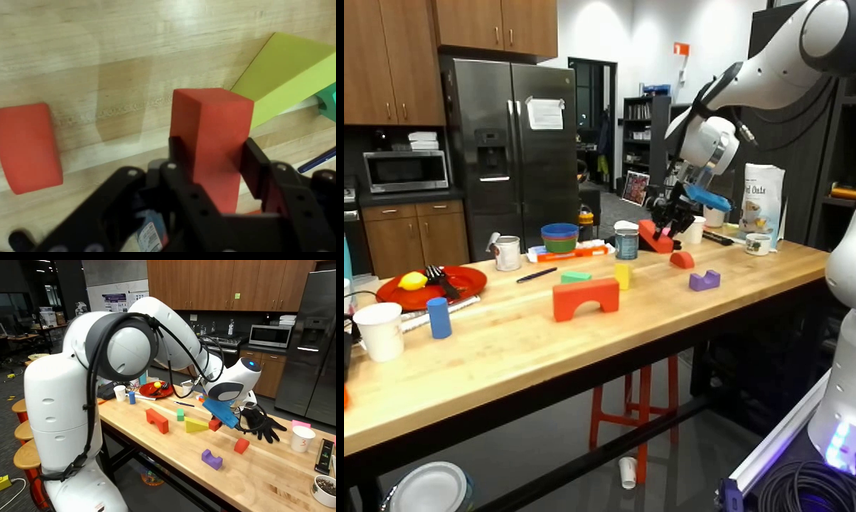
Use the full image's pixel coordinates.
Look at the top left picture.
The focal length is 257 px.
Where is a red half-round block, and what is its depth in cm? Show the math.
Pixel: (29, 148)
Endpoints: (19, 105), (35, 190)
Span in pixels = √((35 − 19)² + (190 − 105)²) = 86 px
True span ≈ 7.2 cm
Distance = focal length × true span ÷ span in pixels = 257 × 7.2 ÷ 86 = 21.5 cm
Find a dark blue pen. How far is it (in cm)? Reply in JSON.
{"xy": [332, 153], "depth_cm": 42.6}
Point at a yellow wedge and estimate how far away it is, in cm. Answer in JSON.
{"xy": [295, 77], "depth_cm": 23.1}
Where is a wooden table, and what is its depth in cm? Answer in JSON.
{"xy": [81, 27], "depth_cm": 19.7}
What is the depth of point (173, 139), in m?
0.159
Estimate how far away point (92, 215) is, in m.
0.090
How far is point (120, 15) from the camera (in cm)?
20.3
